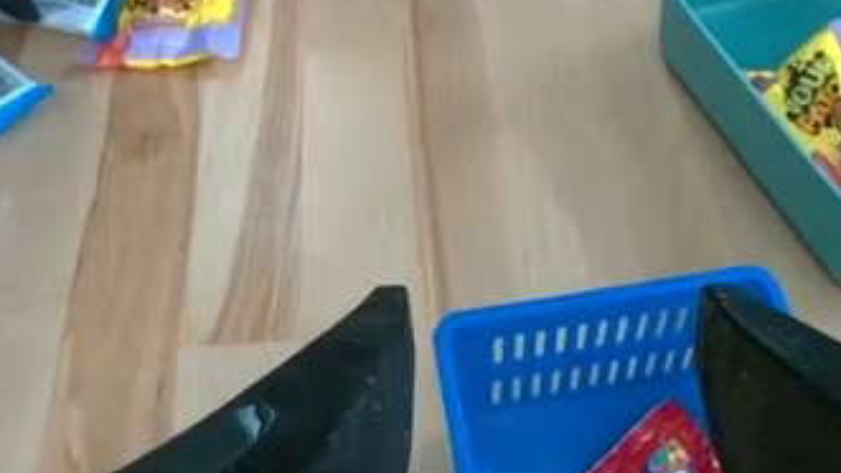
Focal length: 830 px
Is the blue basket @ (x=585, y=349) still farther away than 30 centimetres along the line the tool tip is pointing?
(A) No (B) Yes
A
Does aligning the hand with the blue basket @ (x=585, y=349) involve moving right?
(A) No (B) Yes
B
wrist camera vertical offset from the gripper's centerline to the blue basket @ (x=585, y=349)
(A) up by 9.3 centimetres (B) down by 9.3 centimetres
B
